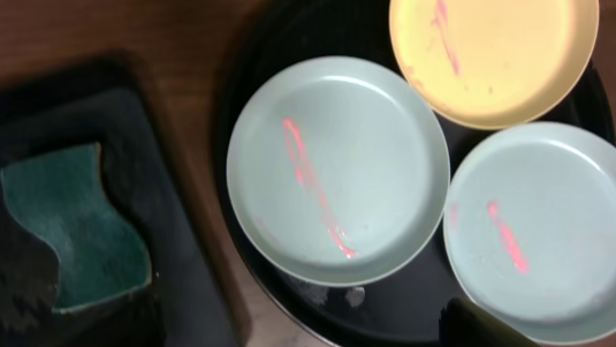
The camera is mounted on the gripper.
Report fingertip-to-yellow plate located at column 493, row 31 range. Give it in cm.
34.3 centimeters in a straight line.
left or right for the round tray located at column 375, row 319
Right, no doubt.
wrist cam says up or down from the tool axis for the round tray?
Down, in the image.
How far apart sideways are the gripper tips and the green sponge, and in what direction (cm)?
17.4 centimeters left.
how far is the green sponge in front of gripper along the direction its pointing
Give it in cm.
16.0 centimeters in the pointing direction.
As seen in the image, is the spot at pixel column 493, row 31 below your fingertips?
No.
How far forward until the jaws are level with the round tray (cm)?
The round tray: 16.3 centimeters.
